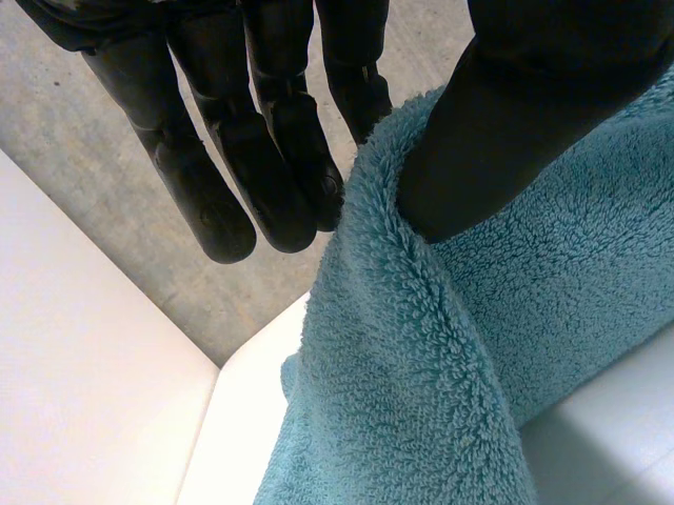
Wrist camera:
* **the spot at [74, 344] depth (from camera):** 46.4 centimetres
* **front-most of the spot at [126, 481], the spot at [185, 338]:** the spot at [126, 481]
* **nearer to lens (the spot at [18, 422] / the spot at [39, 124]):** the spot at [18, 422]
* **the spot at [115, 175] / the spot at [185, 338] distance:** 27.2 centimetres
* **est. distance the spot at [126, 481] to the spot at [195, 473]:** 7.2 centimetres
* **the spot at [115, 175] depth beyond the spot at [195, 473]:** 16.7 centimetres
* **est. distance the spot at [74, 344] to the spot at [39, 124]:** 34.1 centimetres
